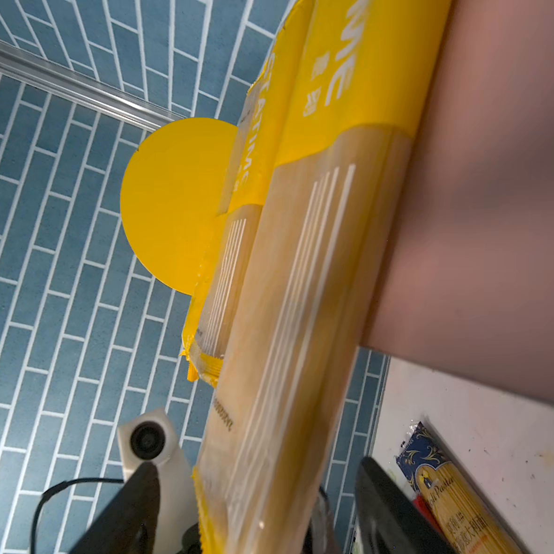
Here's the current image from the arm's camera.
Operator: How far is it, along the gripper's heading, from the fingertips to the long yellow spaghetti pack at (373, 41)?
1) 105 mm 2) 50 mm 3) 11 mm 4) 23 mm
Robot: 2)
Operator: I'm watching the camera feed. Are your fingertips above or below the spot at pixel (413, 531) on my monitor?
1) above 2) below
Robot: 1)
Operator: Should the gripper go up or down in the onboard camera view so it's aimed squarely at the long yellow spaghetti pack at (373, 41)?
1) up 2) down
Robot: 1)
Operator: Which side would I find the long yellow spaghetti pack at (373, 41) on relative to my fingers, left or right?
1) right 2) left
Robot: 1)
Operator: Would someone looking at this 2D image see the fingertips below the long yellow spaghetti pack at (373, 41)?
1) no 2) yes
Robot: 2)
